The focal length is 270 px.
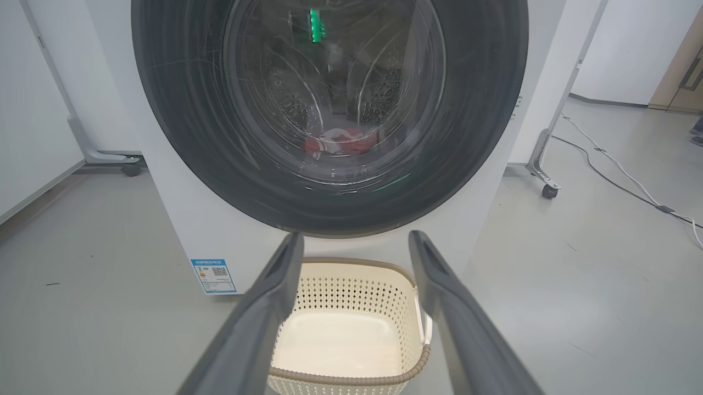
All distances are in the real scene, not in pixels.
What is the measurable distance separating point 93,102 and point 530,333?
1517 millimetres

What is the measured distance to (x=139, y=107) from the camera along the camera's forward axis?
36.7 cm

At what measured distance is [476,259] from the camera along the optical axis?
84.5cm

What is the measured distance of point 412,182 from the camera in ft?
1.402

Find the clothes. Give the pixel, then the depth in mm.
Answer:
(340, 141), 479 mm

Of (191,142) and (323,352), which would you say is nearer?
(191,142)

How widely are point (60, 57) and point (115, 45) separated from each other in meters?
0.847

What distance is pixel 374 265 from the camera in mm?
519

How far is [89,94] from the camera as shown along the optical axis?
34.01 inches

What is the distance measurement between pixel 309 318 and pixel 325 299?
2.02 inches

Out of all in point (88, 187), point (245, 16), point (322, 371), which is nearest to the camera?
point (245, 16)

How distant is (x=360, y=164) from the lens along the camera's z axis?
0.453 m

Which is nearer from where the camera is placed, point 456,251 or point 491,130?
point 491,130

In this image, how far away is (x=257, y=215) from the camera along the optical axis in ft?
1.481

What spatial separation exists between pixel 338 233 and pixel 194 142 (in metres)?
0.259

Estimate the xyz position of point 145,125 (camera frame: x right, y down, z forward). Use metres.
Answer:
(-0.302, -0.123, 0.383)

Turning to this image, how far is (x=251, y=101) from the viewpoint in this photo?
0.409 metres

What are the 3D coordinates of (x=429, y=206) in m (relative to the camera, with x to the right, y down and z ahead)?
(0.126, -0.005, 0.441)
